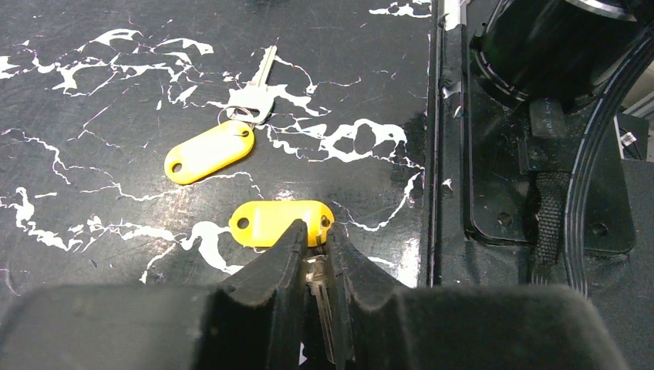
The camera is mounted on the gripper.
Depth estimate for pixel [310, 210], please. ~15.4cm.
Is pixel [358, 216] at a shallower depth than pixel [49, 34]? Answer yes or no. Yes.
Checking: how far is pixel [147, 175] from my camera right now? ~17.3cm.
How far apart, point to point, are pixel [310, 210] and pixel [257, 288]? ~8.0cm.
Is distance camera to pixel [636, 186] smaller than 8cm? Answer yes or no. No.
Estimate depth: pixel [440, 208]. ~15.9cm.
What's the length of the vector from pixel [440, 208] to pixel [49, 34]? ~26.3cm.
